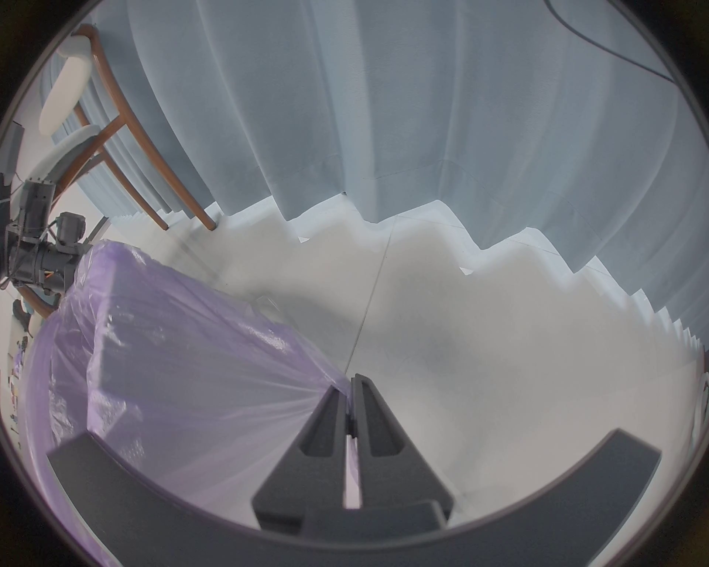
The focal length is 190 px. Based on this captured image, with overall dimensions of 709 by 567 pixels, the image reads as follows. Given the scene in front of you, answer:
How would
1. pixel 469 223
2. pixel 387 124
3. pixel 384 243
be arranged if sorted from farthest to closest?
1. pixel 384 243
2. pixel 469 223
3. pixel 387 124

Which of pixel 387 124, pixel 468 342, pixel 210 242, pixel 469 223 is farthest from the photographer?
pixel 210 242

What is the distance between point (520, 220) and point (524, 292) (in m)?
0.117

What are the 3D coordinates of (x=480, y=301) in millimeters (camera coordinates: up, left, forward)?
(-26, -195, 259)

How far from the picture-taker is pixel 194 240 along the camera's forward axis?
460 millimetres

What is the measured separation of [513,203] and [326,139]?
0.997 feet

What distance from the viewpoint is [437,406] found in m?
0.201

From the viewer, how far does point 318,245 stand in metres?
0.363

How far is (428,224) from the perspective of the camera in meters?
0.352

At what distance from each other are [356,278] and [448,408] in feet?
0.752

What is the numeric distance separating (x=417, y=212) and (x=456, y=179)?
11.1cm

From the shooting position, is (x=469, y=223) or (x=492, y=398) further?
(x=469, y=223)

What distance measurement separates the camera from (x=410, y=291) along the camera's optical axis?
28.7cm

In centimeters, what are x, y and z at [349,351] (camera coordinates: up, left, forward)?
(-9.2, 0.4, 25.4)

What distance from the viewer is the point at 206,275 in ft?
1.222

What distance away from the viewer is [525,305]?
0.789 ft

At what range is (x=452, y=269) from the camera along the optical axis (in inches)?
11.59

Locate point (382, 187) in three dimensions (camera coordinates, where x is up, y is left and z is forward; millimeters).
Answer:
(142, -44, 261)

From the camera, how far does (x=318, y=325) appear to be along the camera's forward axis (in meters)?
0.279

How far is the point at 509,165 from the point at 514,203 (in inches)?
1.94

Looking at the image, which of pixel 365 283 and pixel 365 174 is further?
pixel 365 283

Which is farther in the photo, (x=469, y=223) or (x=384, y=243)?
(x=384, y=243)

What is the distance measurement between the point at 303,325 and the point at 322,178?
10.63 inches
